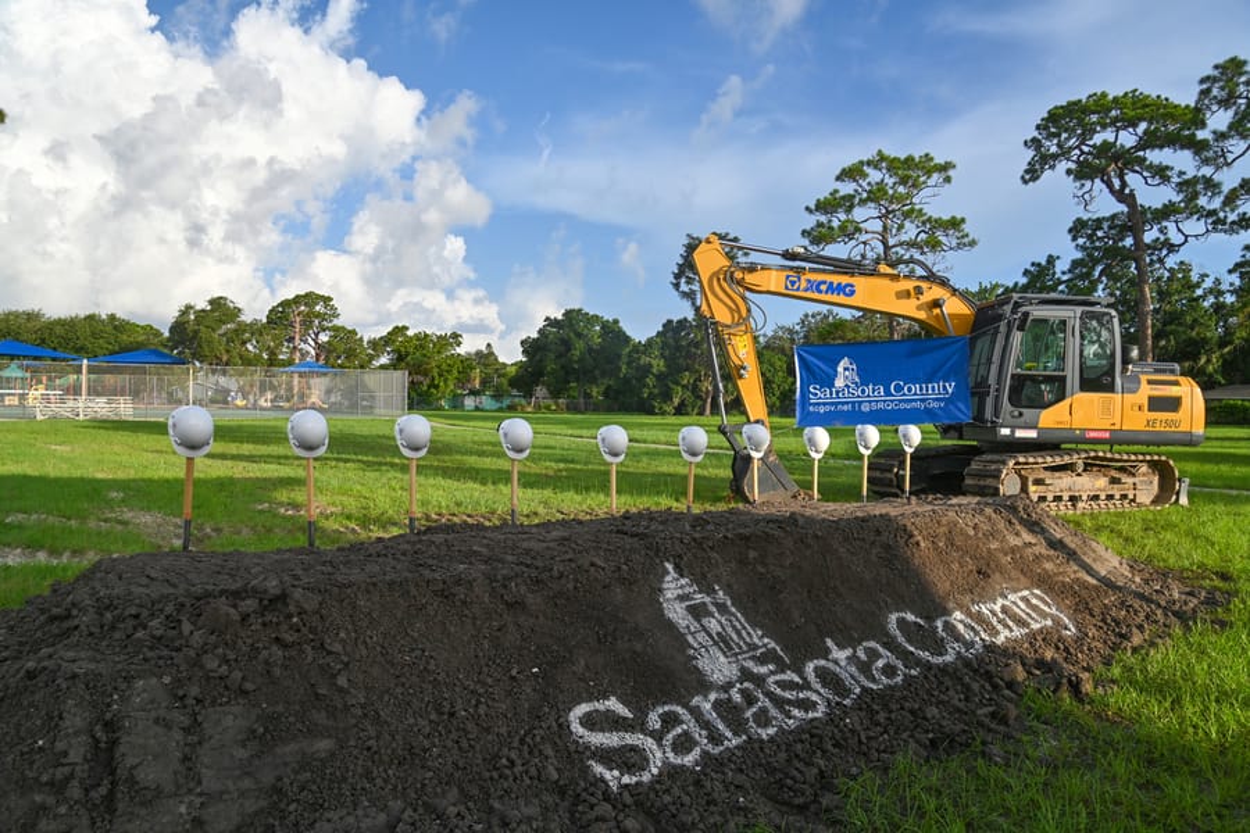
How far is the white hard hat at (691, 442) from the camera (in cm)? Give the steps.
Endpoints: (692, 425), (692, 463)
True span ≈ 35.3 cm
Span in the image = 463 - 425 = 38 px
Focal length ≈ 750 px
Depth = focal length · true span / span in the image = 750 · 35.3 / 38 = 696.7 cm
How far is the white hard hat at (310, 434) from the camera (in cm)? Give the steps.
Endpoints: (308, 409), (308, 459)
True span ≈ 33.4 cm
Span in the image = 459 - 409 = 50 px
Depth = focal length · true span / span in the image = 750 · 33.4 / 50 = 501.0 cm
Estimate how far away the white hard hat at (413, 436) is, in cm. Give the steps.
Endpoints: (413, 414), (413, 459)
True span ≈ 34.5 cm
Span in the image = 459 - 414 = 45 px
Depth = focal length · true span / span in the image = 750 · 34.5 / 45 = 575.0 cm
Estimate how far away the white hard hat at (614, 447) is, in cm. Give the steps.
Endpoints: (612, 424), (612, 464)
True span ≈ 34.7 cm
Span in the image = 464 - 424 = 40 px
Depth = focal length · true span / span in the image = 750 · 34.7 / 40 = 650.6 cm
